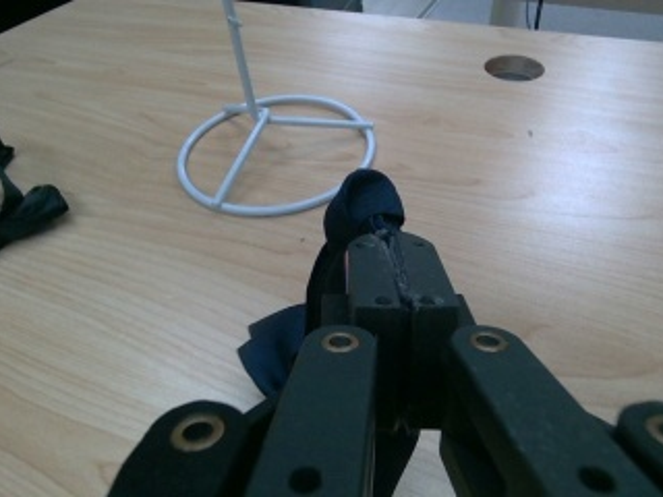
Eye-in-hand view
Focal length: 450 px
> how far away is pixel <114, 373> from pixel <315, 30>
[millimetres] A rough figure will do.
385 millimeters
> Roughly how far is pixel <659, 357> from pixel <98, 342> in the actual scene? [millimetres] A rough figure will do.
260 millimeters
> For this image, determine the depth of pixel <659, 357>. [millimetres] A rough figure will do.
191 millimeters
